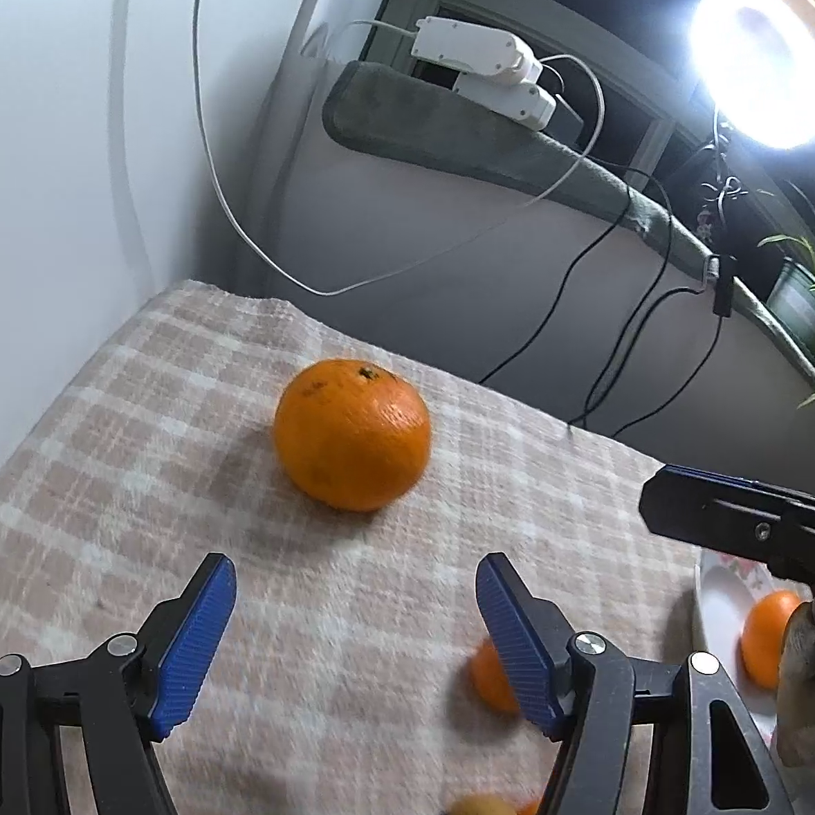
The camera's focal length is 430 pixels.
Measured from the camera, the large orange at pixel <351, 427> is 0.167 m away.
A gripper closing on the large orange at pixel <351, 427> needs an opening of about 0.069 m.
